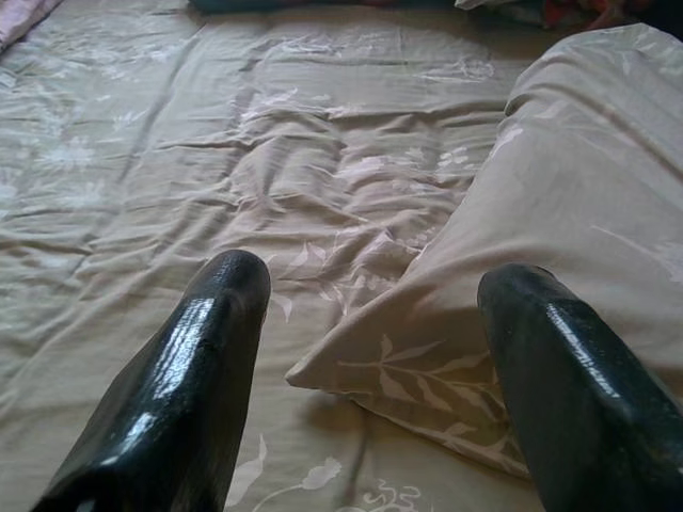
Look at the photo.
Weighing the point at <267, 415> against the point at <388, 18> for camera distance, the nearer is the point at <267, 415>.
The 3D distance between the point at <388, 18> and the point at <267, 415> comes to 0.867 metres.
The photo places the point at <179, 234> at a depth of 0.508 metres.
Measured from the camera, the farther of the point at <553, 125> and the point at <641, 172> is the point at <553, 125>.
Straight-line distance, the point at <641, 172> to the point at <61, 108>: 0.828 metres.
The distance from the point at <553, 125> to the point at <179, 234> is 0.444 metres.
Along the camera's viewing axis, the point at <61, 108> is 0.710 metres out.
